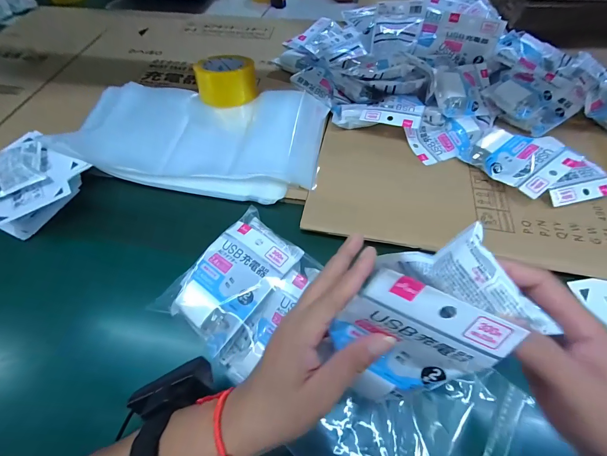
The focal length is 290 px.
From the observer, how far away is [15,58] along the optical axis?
647 mm

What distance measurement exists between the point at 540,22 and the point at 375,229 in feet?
2.281

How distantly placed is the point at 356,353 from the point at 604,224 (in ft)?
1.443

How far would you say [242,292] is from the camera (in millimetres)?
317

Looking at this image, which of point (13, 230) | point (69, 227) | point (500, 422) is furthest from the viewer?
point (69, 227)

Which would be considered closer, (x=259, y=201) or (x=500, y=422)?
(x=500, y=422)

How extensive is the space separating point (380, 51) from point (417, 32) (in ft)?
0.260

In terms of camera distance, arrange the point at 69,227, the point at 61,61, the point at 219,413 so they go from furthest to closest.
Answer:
the point at 61,61 > the point at 69,227 > the point at 219,413

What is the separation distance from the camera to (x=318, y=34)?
23.92 inches

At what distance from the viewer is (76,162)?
0.459 m

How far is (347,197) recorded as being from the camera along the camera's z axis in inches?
20.01

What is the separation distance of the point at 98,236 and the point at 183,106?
298 millimetres

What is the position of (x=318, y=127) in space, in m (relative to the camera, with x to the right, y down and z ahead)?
(0.026, -0.177, 0.519)

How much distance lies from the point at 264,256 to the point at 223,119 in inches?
12.36

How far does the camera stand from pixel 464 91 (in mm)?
480

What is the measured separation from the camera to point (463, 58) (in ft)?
1.746

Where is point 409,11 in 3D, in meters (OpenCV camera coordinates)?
(0.208, -0.426, 0.579)

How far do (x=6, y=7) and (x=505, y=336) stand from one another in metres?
1.259

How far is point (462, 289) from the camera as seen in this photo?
19.5cm

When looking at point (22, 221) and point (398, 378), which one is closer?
point (398, 378)

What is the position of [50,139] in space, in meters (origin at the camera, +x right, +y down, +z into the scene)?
(-0.401, -0.141, 0.465)

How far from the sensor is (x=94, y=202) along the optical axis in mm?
511

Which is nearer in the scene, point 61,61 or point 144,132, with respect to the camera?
point 144,132
